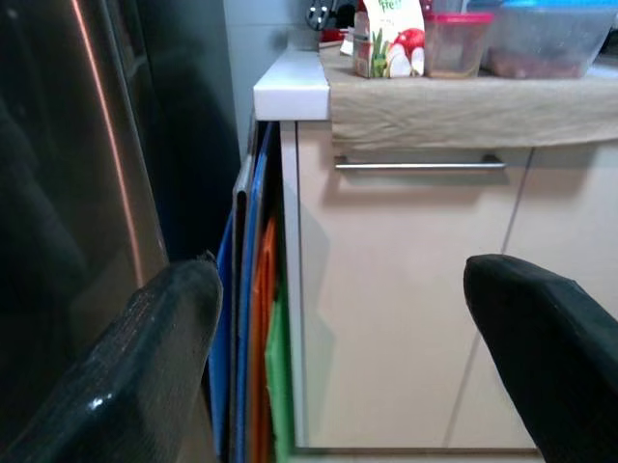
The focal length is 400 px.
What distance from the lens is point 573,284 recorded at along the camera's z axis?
74mm

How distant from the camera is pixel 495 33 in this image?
428mm

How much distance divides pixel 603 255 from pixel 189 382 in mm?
626

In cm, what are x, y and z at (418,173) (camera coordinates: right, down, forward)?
(12.7, -6.9, 46.4)

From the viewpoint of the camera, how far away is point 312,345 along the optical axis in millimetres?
632

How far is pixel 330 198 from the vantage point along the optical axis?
0.50 meters

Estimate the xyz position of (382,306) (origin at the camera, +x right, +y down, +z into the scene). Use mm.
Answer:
(107, 112, 586)

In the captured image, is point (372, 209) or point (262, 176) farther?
point (372, 209)

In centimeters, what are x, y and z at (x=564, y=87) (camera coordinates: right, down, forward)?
(27.8, -15.9, 42.8)

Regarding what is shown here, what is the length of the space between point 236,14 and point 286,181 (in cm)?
57.2

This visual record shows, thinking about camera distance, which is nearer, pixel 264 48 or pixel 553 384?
pixel 553 384

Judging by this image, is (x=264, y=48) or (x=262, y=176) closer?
(x=262, y=176)

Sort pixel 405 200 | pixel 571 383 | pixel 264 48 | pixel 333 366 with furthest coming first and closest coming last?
pixel 264 48 > pixel 333 366 > pixel 405 200 > pixel 571 383

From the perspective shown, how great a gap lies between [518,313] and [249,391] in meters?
0.51

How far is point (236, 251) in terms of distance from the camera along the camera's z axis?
42.2 centimetres

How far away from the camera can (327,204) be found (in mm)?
502

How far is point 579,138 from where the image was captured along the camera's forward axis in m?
0.43

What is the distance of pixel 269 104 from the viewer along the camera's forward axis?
42.9 cm

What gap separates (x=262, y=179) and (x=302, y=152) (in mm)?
74

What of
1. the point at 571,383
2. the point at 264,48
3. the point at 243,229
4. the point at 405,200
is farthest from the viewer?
the point at 264,48

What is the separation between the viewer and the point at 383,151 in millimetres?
445

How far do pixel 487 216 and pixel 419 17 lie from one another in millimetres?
255

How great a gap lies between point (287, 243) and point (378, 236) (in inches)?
4.79
